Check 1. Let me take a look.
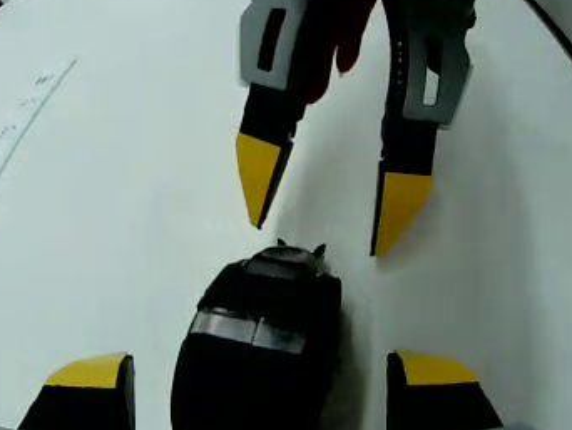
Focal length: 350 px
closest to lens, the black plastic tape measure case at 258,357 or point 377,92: black plastic tape measure case at 258,357
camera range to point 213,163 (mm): 228
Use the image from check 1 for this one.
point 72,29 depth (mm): 388
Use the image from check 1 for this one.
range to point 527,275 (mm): 167
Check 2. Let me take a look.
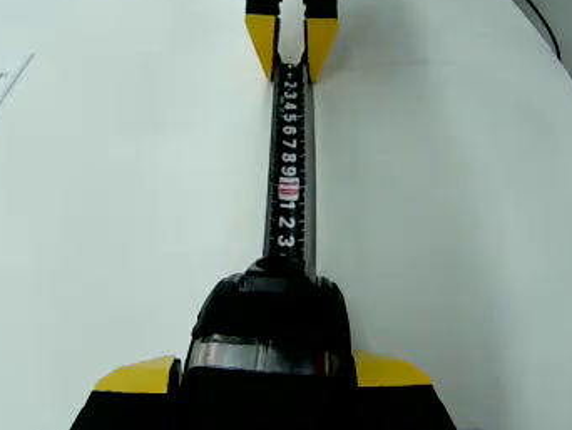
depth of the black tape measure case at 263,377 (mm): 83
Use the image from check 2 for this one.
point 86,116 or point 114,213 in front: point 114,213
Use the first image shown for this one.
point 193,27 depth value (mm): 331
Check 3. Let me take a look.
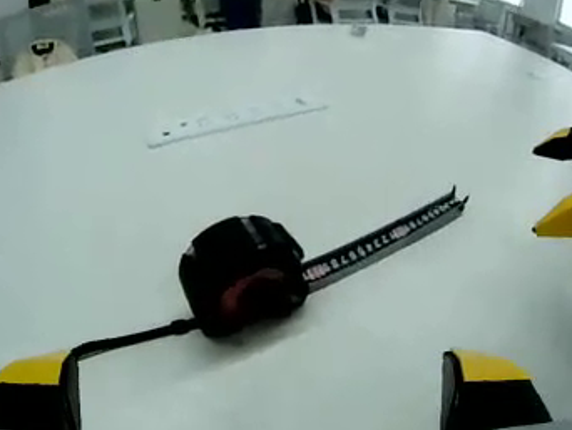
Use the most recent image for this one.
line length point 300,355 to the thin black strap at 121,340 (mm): 136
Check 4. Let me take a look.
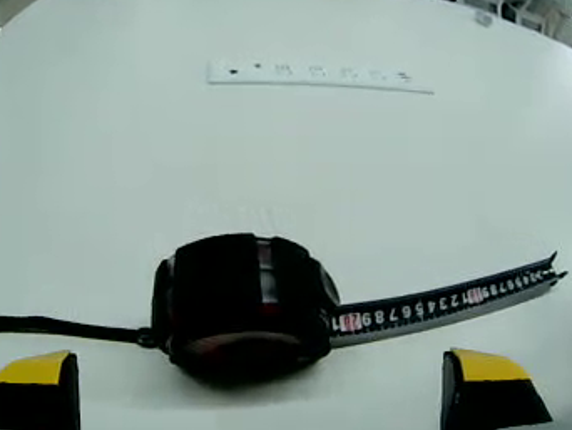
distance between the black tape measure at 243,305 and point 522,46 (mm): 1017
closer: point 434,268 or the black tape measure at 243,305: black tape measure at 243,305
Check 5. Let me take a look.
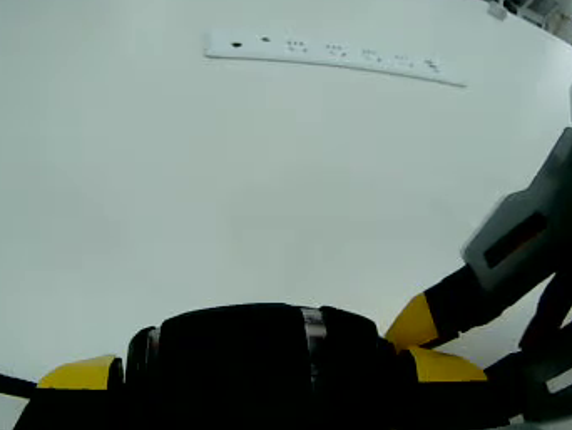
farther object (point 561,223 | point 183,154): point 183,154
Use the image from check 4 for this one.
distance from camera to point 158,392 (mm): 169
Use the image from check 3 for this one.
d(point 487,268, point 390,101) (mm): 392
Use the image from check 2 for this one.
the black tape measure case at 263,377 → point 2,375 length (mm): 175
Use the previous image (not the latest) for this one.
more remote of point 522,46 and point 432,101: point 522,46
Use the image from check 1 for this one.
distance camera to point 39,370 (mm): 161
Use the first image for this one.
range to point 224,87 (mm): 268
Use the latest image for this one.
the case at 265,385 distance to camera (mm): 73
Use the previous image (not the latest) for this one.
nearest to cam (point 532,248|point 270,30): point 532,248
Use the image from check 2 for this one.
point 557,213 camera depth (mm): 183
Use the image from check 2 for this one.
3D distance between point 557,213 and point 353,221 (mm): 143
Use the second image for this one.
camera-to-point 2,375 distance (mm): 140
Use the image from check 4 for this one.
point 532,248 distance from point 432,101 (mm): 226
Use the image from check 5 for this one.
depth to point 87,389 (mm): 79
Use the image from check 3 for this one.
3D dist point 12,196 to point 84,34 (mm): 1251
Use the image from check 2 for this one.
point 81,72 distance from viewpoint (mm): 258
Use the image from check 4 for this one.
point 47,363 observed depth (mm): 80
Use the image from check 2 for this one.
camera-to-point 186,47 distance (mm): 264
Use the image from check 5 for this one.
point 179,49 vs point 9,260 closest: point 9,260
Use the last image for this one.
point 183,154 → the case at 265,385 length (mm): 171
